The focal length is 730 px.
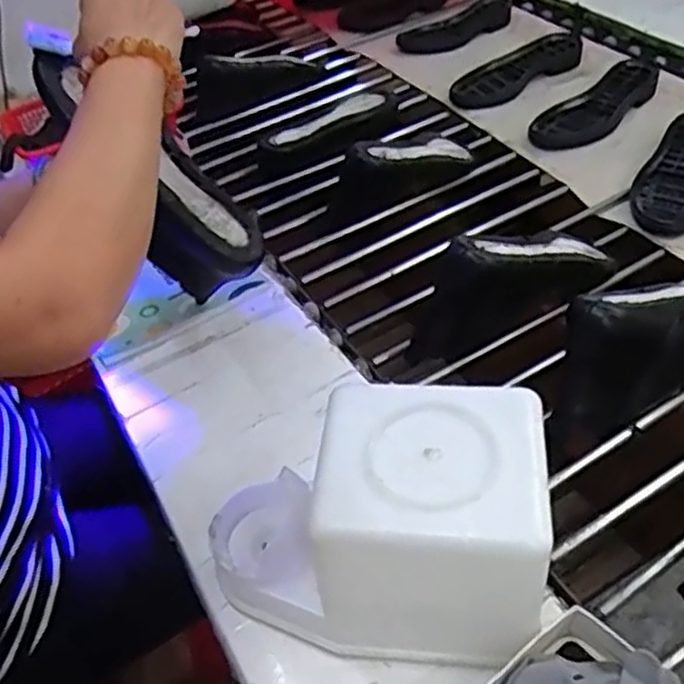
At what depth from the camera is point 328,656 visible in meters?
0.545

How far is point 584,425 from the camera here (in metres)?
0.717

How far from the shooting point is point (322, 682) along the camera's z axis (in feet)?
1.749

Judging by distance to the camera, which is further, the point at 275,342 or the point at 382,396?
the point at 275,342

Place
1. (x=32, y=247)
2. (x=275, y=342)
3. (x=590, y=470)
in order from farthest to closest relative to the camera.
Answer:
1. (x=275, y=342)
2. (x=590, y=470)
3. (x=32, y=247)

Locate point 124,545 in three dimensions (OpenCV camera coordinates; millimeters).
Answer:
(-208, 195, 695)

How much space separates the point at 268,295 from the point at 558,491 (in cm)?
39.3

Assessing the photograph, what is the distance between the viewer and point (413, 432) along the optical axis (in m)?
0.491

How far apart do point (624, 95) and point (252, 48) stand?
805mm

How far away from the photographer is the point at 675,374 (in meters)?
0.735

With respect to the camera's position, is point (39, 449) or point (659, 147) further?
point (659, 147)

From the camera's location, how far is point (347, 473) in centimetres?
46.9

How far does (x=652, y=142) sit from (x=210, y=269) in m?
0.698

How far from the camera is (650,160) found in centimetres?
104.4

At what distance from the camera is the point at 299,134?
1.123 meters

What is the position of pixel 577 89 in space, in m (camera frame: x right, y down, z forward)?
(0.393, -0.421, 1.220)

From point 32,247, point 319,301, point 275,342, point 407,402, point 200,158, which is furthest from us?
point 200,158

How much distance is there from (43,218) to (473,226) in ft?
2.240

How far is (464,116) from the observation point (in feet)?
3.966

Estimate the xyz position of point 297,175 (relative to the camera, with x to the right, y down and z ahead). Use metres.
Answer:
(-0.070, -0.260, 1.144)

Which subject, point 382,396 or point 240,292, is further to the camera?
point 240,292

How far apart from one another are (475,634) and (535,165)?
762 mm

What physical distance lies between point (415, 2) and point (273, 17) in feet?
1.029
